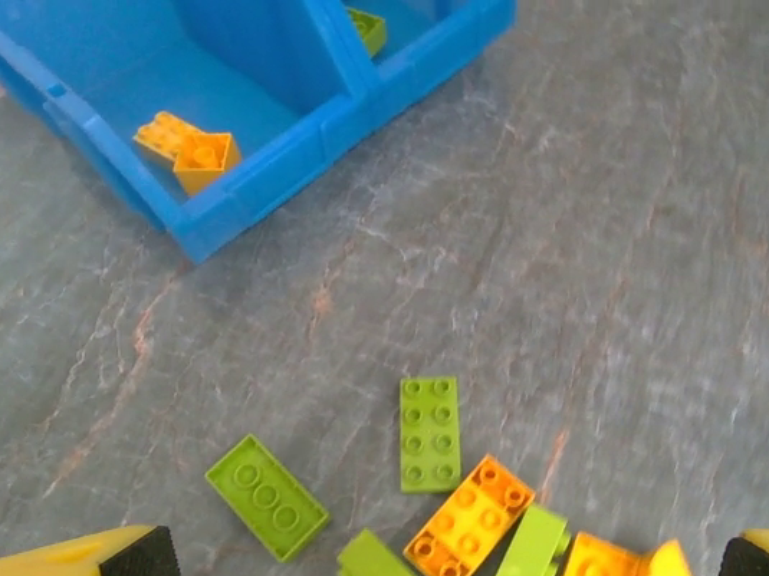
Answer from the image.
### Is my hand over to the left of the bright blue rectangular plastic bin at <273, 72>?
No

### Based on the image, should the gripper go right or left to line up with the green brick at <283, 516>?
Left

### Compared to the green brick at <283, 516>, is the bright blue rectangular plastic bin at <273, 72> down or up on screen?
Up

